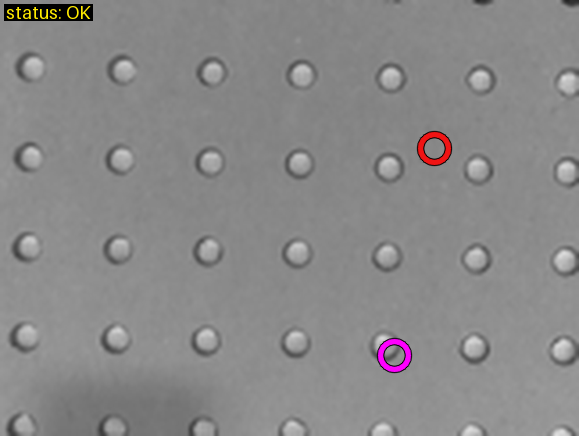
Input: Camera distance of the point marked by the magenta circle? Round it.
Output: 12 inches
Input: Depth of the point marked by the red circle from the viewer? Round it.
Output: 12 inches
